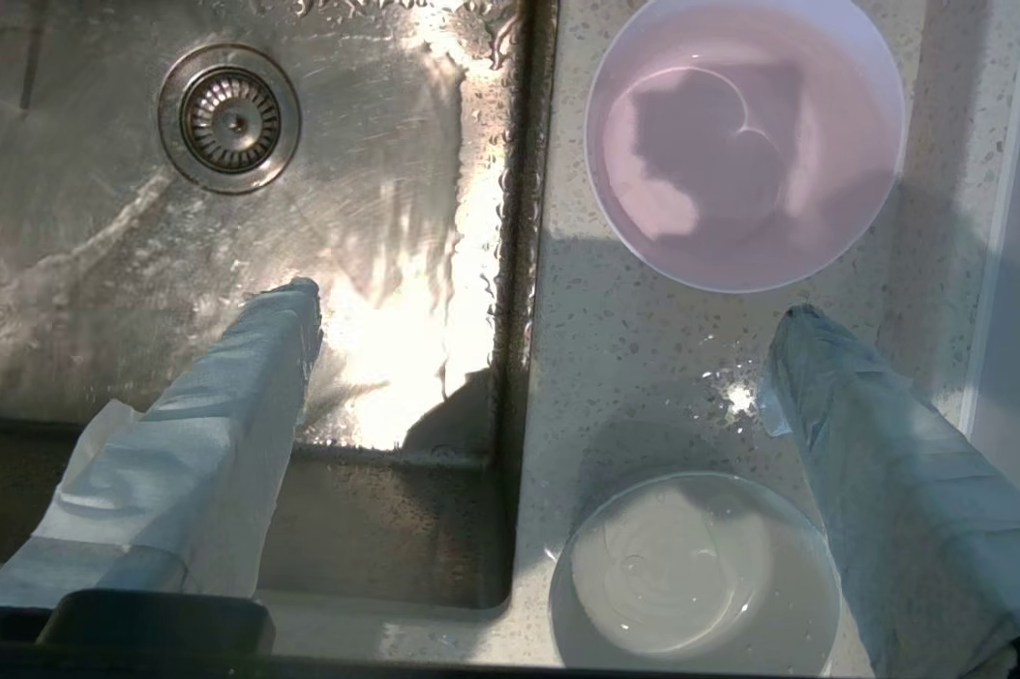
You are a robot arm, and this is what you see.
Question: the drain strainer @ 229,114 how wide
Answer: 11.6 centimetres

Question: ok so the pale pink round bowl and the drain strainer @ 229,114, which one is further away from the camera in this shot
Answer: the drain strainer

